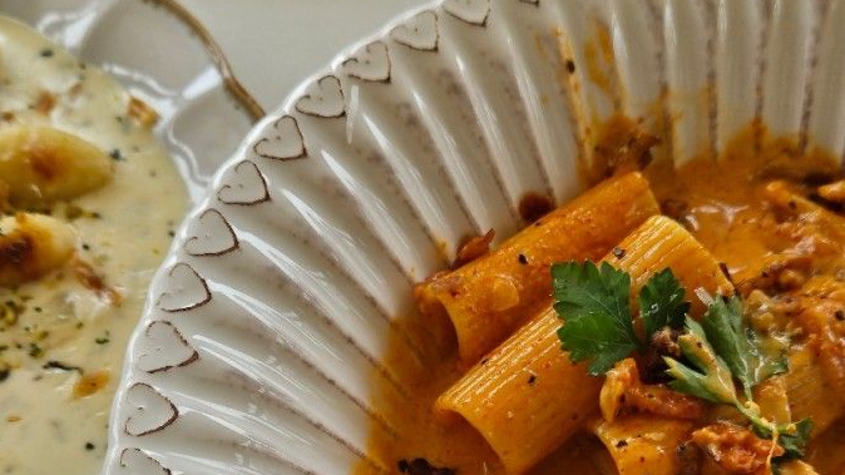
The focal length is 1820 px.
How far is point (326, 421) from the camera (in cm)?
29.4
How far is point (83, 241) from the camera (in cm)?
35.6
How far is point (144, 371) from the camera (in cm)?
28.1
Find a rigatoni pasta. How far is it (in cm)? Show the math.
Location: (543, 369)
Edge pixels: (483, 436), (691, 236)
Apparent span = sqrt((691 - 483)^2 + (436 - 236)^2) = 289 px
Actual span: about 4.8 cm
Distance from the camera = focal length * actual span / apparent span = 1820 * 4.8 / 289 = 30.2 cm
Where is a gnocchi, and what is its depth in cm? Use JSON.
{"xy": [0, 253], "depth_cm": 34.6}
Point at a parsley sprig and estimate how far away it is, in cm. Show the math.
Location: (698, 344)
Edge pixels: (551, 273), (811, 424)
Apparent span = sqrt((811 - 551)^2 + (424 - 273)^2) = 301 px
Actual span: about 4.9 cm
Distance from the camera = focal length * actual span / apparent span = 1820 * 4.9 / 301 = 29.6 cm
